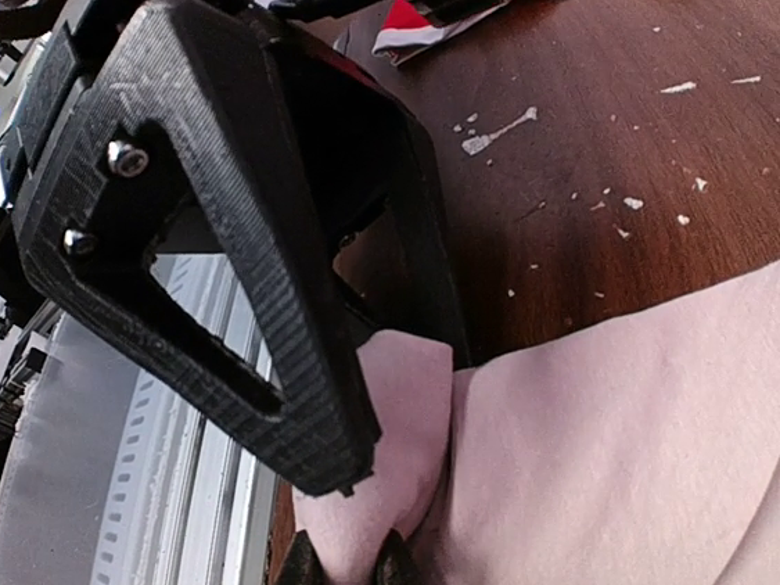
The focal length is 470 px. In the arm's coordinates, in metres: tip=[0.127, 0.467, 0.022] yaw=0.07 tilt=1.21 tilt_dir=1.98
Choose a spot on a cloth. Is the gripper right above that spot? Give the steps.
Cloth: at (606, 502)
Spot straight below the gripper: (403, 557)
Error right in the picture ≈ 0.053 m
Error up in the picture ≈ 0.000 m
Picture right, in the arm's axes = (cos(yaw), sin(yaw)) = (cos(0.07), sin(0.07)) = (0.998, 0.070)
Picture up, in the arm's axes = (-sin(yaw), cos(yaw)) = (-0.070, 0.998)
Move = error right * picture right + error up * picture up = 0.053 * (0.998, 0.070) + 0.000 * (-0.070, 0.998) = (0.053, 0.004) m
Goal = tip + move = (0.127, 0.467) + (0.053, 0.004) = (0.180, 0.471) m
Length of the move = sqrt(0.053^2 + 0.004^2) = 0.053 m
Lined up (within 0.02 m)? 0.053 >= 0.02, so no
